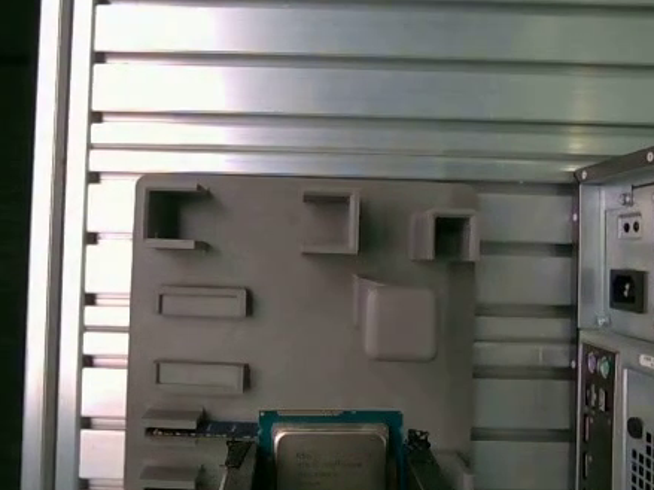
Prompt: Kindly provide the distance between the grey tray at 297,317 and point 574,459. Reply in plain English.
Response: Around 20.0 centimetres, point to point.

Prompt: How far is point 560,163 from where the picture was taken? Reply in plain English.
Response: The camera is 39.0 centimetres from point 560,163.

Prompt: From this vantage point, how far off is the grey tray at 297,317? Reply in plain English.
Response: Estimated at 37.4 centimetres.

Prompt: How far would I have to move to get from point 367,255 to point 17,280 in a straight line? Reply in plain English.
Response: I get 107.0 centimetres.

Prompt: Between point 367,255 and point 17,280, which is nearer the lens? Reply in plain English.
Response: Point 367,255 is nearer.

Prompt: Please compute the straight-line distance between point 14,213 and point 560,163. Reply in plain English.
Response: Estimated: 115.3 centimetres.

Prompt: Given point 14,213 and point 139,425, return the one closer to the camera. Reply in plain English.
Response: Point 139,425, it seems.

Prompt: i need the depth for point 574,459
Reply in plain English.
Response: Depth: 38.7 centimetres.

